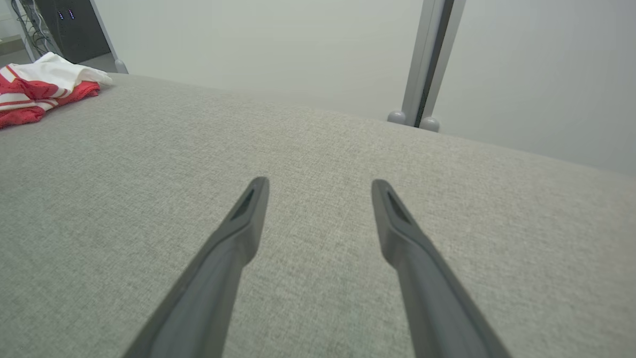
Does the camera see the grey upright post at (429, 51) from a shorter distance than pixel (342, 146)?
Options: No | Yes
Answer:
No
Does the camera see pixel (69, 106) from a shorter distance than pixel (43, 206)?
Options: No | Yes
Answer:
No
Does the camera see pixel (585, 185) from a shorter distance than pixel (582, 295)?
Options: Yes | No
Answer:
No
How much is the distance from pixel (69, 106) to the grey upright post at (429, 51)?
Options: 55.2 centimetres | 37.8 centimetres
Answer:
55.2 centimetres
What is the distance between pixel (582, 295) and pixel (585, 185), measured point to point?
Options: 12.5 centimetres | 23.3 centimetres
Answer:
12.5 centimetres
